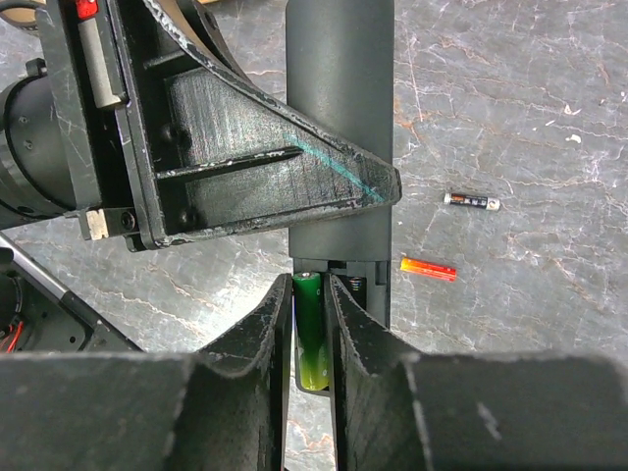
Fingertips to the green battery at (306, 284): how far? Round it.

Approximately 1 cm.

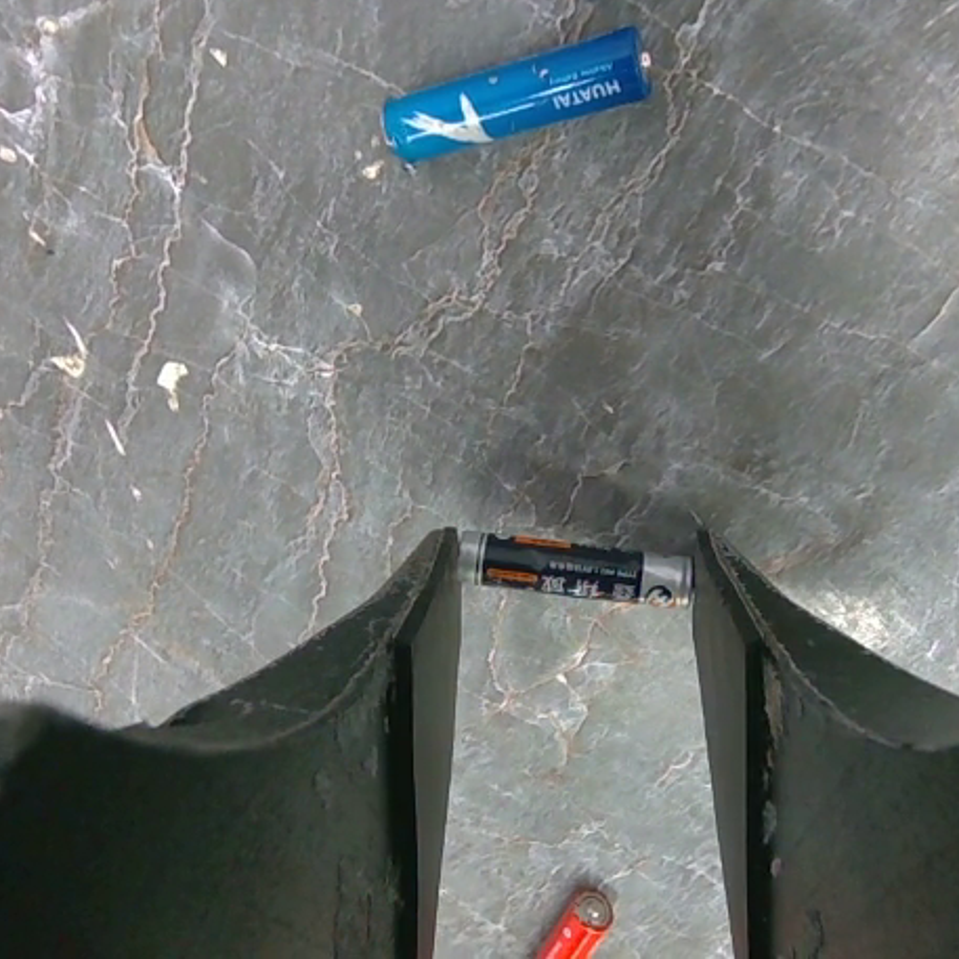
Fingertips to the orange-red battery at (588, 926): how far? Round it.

Approximately 9 cm.

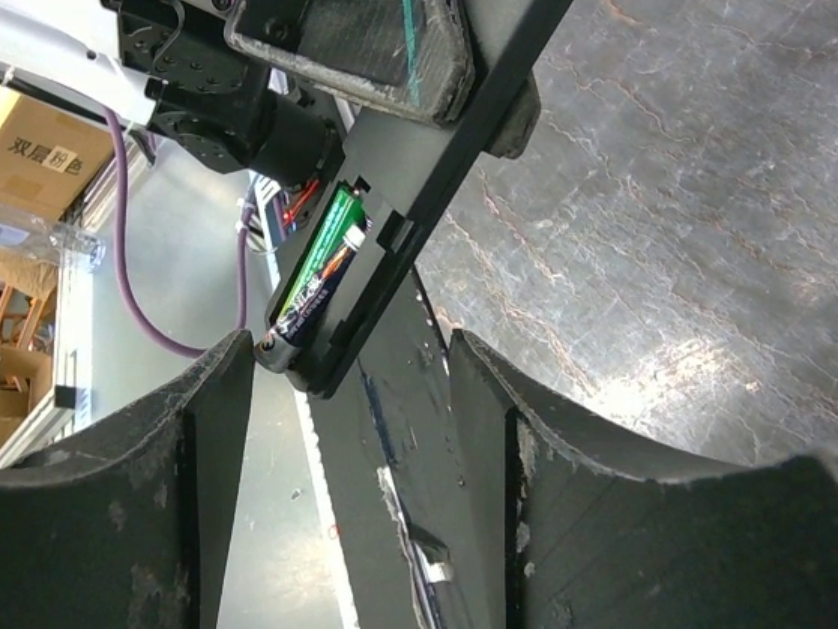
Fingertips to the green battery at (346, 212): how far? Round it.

Approximately 3 cm.

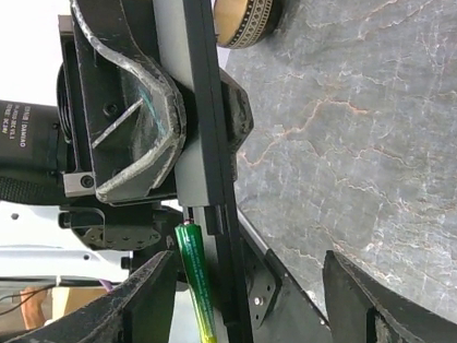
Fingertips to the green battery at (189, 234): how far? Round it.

Approximately 2 cm.

